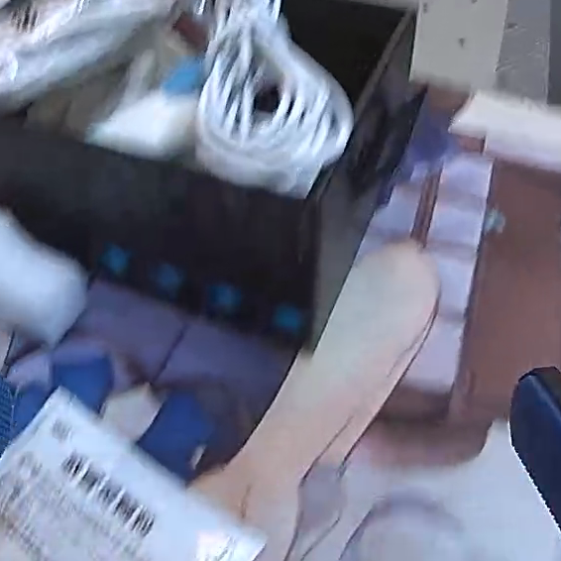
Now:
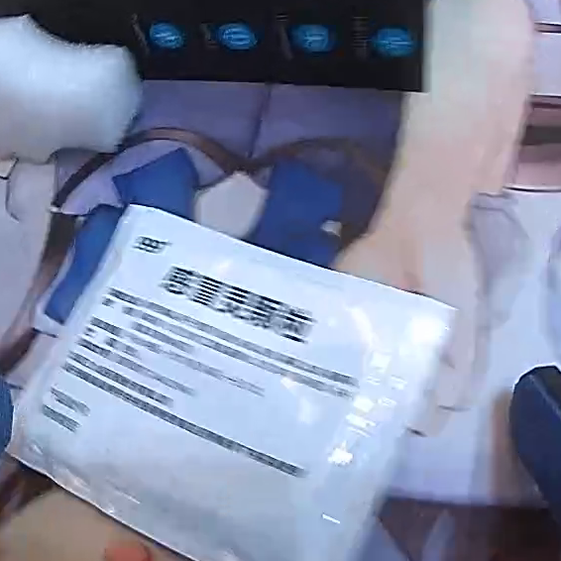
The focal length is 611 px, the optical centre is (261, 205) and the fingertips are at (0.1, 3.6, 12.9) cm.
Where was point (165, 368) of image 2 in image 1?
[43, 527]
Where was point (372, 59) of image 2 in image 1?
[268, 326]
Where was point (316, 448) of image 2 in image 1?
out of view
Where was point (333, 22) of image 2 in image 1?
[242, 288]
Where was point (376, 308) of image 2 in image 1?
[206, 529]
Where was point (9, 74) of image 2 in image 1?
out of view
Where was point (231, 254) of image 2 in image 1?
[115, 459]
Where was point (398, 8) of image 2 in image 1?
[292, 298]
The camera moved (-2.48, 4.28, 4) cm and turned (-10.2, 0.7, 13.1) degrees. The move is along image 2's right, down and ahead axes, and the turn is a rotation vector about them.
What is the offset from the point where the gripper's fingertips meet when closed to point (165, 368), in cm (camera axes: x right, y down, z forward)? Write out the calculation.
Same point in image 1: (43, 527)
Lens distortion: too large to triangulate
Depth ≈ 12.8 cm
Right of the camera = (x - centre x) × depth / focal length = (165 - 261) × 12.8 / 611 = -2.0 cm
Down from the camera = (y - centre y) × depth / focal length = (368 - 205) × 12.8 / 611 = 3.4 cm
From the fingertips = (right, down, depth) - fingertips = (-2.0, 3.4, 12.8) - (0.1, 3.6, 12.9) = (-2.1, -0.2, -0.1) cm
If I closed now, would that point be between the fingertips? maybe
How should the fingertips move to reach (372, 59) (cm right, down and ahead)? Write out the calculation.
Same point in image 1: (268, 326)
Lens distortion: small
Without the rotation = (268, 326) rotated by (10.2, -0.7, -13.1) degrees = (275, 213)
Parallax in y = 213 - 59 = 154 px
Pixels from centre = 213 - 205 = 8 px
Depth = (focal length × move down - pixels from centre × move ahead) / parallax = (611 × 4.28 - 8 × 4) / 154 = (2615.08 - 32) / 154 = 2583.08 / 154 = 16.8 cm
Right of the camera = (x - centre x) × depth / focal length = (372 - 261) × 16.8 / 611 = 3.1 cm
Down from the camera = (y - centre y) × depth / focal length = (59 - 205) × 16.8 / 611 = -4.0 cm
From the fingertips = (right, down, depth) - fingertips = (3.1, -4.0, 16.8) - (0.1, 3.6, 12.9) = (3.0, -7.6, 3.9) cm
If I closed now, would that point be between the fingertips? no
